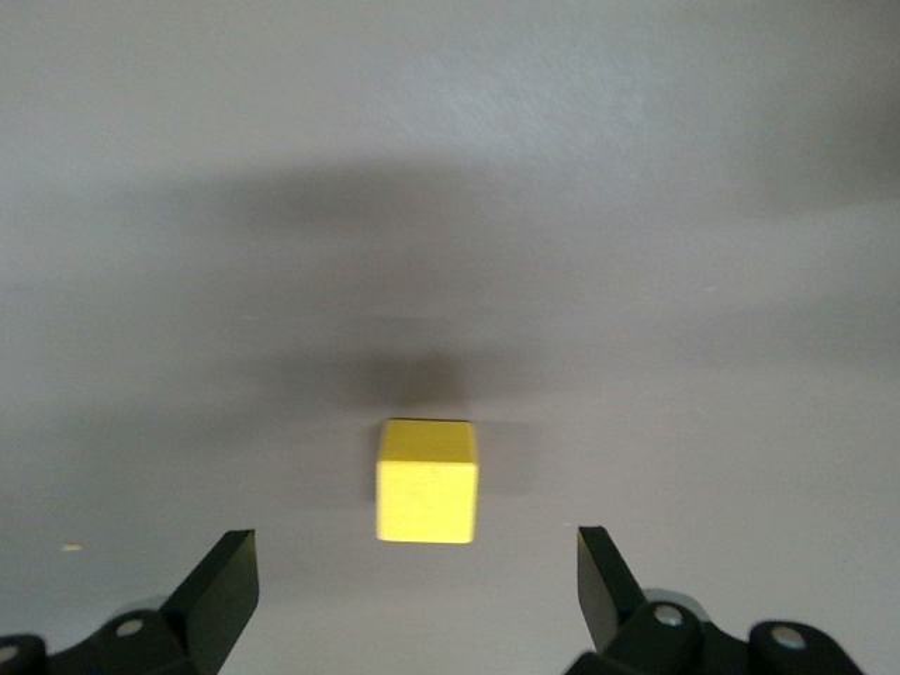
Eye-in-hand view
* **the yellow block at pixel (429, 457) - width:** 2 in.
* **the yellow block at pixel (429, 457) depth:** 11 in.
